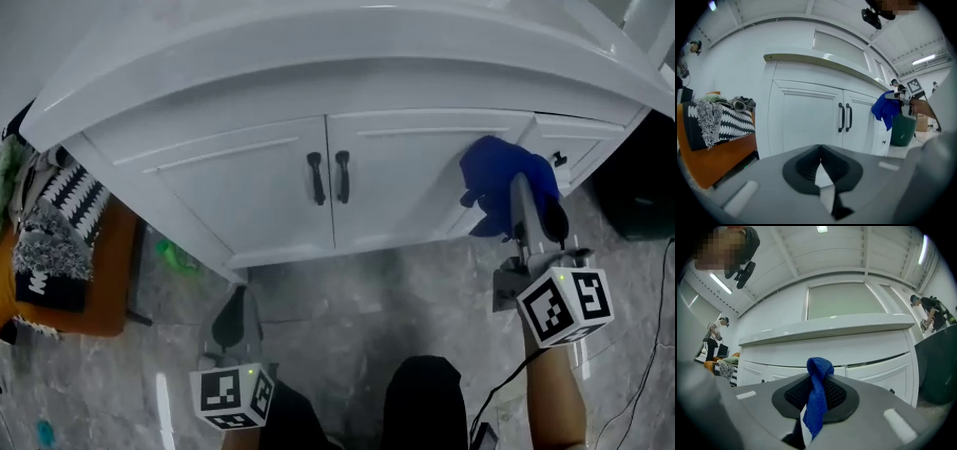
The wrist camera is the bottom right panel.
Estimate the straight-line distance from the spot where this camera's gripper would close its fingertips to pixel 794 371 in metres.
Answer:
0.12

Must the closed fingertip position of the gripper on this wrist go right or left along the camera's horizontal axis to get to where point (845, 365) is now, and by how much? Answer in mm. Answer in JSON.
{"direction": "right", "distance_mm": 87}

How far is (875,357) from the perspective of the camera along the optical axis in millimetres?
154

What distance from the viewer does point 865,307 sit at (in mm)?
966

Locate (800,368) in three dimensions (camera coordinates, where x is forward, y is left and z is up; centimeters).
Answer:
(19.1, 5.1, -9.0)

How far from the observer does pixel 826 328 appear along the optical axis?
0.18 m

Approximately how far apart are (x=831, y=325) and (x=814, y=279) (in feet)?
6.70

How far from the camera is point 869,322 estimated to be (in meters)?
0.16

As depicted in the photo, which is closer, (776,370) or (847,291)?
(776,370)

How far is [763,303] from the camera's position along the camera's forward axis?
1.65 m

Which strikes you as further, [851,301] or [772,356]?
[851,301]

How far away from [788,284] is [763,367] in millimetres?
2251

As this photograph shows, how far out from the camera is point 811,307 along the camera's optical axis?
121.6 cm

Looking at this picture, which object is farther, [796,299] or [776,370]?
[796,299]

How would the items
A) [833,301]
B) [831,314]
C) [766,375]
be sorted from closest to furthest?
[766,375] → [831,314] → [833,301]

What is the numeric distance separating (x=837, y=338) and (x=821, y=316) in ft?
3.11

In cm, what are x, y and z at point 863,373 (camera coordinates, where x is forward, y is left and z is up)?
(14.7, -13.0, -9.5)

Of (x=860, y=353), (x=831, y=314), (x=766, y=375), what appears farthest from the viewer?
(x=831, y=314)

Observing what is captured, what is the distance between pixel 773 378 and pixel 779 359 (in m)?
0.08

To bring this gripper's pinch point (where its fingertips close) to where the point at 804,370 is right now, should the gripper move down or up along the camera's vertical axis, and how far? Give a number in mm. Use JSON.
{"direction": "down", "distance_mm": 42}

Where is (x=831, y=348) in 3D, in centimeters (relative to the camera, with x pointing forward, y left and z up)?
(19.5, -4.4, -2.7)

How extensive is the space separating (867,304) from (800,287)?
1577 mm

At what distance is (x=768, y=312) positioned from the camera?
1.31 m

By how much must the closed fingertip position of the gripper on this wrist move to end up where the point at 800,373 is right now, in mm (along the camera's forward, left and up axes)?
(80, 44, -51)

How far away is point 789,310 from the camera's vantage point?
110.0cm

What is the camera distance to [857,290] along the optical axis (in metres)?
1.17

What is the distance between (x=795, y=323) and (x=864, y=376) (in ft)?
0.87
